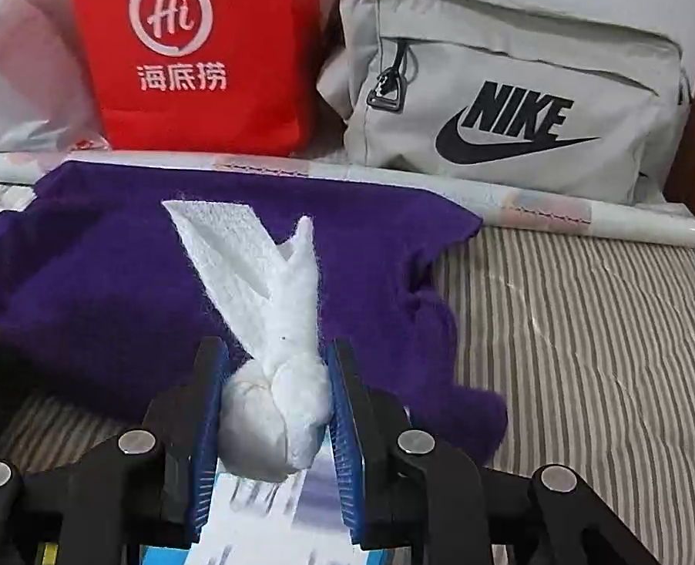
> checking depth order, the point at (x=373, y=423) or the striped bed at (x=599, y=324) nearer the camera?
The point at (x=373, y=423) sits closer.
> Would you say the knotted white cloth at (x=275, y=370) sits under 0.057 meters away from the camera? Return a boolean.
false
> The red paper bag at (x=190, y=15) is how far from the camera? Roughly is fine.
The camera is 35 centimeters from the red paper bag at (x=190, y=15).
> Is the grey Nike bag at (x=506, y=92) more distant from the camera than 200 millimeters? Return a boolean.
true
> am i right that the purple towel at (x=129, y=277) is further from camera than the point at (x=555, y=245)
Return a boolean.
false
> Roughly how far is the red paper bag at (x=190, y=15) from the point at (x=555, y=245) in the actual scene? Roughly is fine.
Approximately 38 centimeters.
